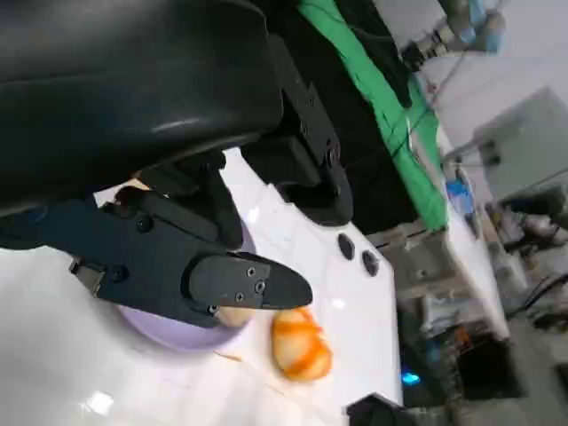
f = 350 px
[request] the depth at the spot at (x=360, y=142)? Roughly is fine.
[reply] approx. 38 in
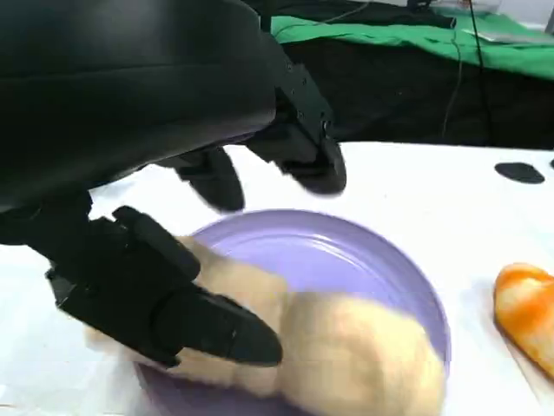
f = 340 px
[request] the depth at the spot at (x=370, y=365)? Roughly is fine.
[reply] approx. 6 in
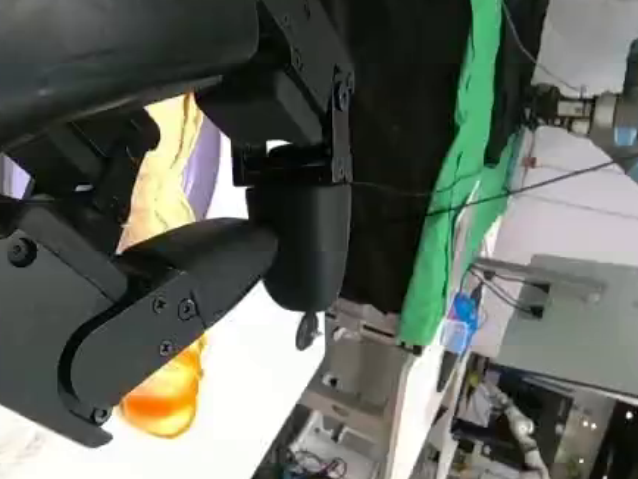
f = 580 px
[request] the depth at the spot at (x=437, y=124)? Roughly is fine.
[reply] approx. 38 in
